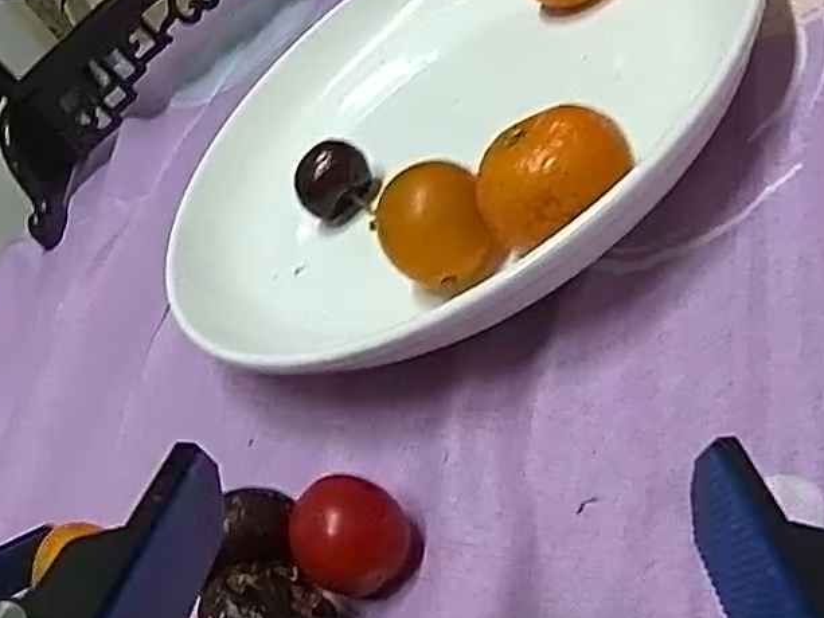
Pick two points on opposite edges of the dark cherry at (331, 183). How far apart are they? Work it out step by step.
Actual size ≈ 3.1 cm
Opposite edges: (300, 205), (366, 159)
Size in the image = √((366 - 300)² + (205 - 159)²) = 80 px
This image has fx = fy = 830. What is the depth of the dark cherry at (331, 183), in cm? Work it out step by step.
Distance = focal length · actual size / size in the image = 830 · 3.1 / 80 = 32.2 cm
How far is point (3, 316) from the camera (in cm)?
52.8
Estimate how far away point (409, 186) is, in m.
0.244
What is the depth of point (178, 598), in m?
0.095
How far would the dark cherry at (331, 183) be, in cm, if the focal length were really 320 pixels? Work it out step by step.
Distance = focal length · actual size / size in the image = 320 · 3.1 / 80 = 12.4 cm
